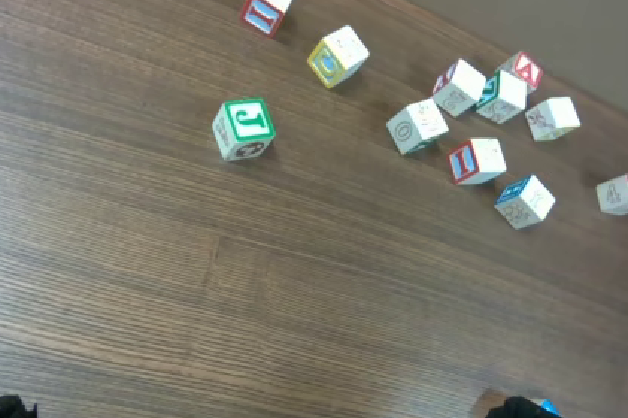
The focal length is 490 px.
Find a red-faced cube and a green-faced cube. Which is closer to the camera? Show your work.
Red-faced cube: pixel (622, 191), depth ~ 45.4 cm
Green-faced cube: pixel (245, 135), depth ~ 31.7 cm
Comparison: 31.7 < 45.4
Closer to the camera: green-faced cube
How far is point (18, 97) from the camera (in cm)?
30.1
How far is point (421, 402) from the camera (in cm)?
34.6
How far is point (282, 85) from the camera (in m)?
0.375
